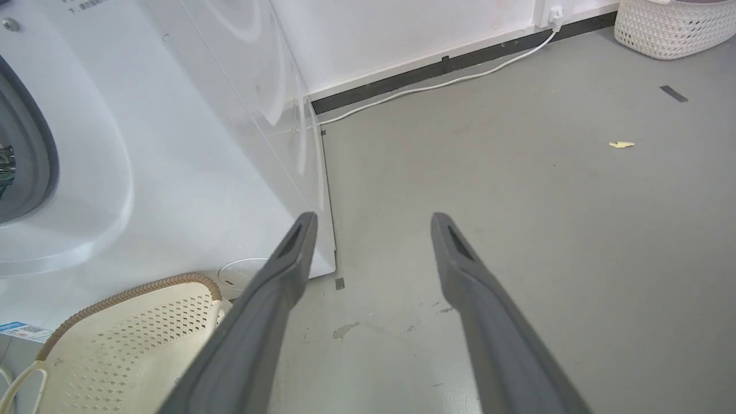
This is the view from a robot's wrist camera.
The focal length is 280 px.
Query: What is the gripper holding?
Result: Nothing
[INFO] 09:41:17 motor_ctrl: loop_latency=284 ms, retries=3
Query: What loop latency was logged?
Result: The logged loop latency was 284 ms.
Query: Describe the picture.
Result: Two grey gripper fingers reach over a grey floor beside a white washing machine, with a cream basket at the lower left, another basket at the upper right, and a white cable running along the wall.
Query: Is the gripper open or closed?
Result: The gripper is open.
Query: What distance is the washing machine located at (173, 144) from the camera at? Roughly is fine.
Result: 24cm
